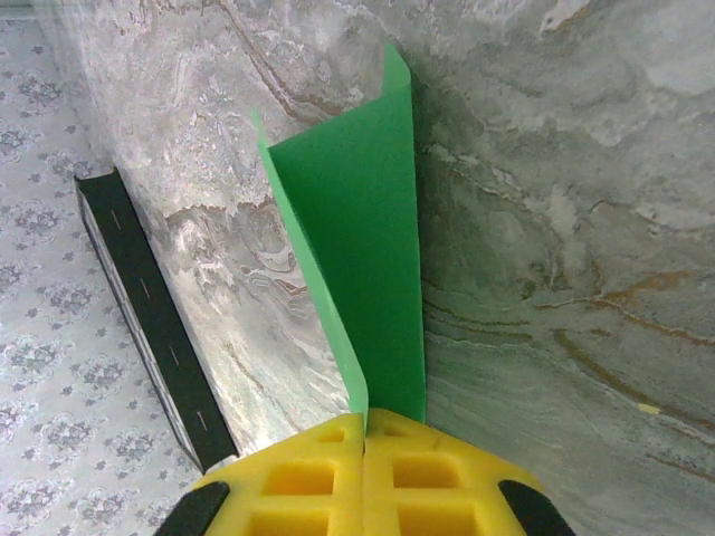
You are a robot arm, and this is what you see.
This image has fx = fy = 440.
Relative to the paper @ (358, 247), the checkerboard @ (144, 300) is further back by 37.2 centimeters.
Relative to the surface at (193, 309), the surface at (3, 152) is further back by 16.8 centimeters.
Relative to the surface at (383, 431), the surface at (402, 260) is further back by 2.6 centimeters.
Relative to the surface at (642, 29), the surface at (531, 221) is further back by 2.7 centimeters.
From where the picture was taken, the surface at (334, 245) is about 10.2 centimeters away.
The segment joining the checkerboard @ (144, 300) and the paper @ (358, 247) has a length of 44.2 centimeters.
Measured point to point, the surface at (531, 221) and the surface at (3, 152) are 72.5 centimeters apart.
